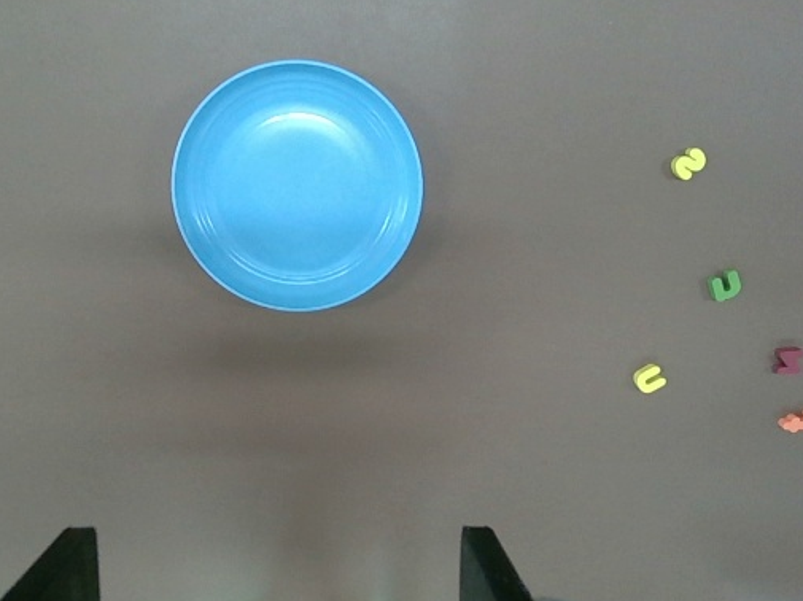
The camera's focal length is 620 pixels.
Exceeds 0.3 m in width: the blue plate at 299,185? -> no
